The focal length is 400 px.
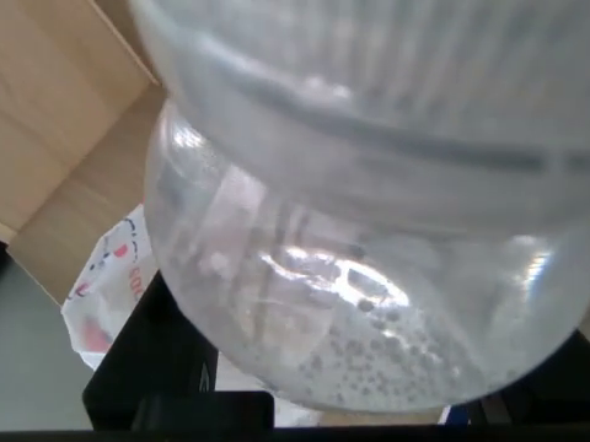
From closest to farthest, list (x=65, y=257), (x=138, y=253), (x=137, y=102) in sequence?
(x=138, y=253)
(x=65, y=257)
(x=137, y=102)

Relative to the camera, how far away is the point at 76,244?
1.684 ft

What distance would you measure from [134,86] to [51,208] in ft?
0.722

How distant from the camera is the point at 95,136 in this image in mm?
598

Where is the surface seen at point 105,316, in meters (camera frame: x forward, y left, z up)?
(0.309, 0.147, -0.074)

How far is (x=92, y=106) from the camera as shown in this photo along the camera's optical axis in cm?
57.8

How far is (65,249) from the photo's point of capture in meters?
0.515

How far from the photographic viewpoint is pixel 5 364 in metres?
1.412

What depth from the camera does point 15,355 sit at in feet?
4.643

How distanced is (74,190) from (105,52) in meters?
0.204

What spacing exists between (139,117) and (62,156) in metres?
0.128

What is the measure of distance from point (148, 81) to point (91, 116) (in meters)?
0.103

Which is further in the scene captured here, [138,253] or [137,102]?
[137,102]

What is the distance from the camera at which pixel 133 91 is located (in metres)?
0.611

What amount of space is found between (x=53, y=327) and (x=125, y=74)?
120.0 centimetres

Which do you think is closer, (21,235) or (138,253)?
(138,253)

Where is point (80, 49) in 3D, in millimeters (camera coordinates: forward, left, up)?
(537, 292, 234)

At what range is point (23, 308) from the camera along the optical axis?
1516mm

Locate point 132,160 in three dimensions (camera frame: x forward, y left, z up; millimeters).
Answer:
(573, 234, 88)

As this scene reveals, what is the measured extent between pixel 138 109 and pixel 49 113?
127 millimetres

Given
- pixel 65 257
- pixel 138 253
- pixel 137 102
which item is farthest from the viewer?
pixel 137 102

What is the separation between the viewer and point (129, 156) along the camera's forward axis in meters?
0.580
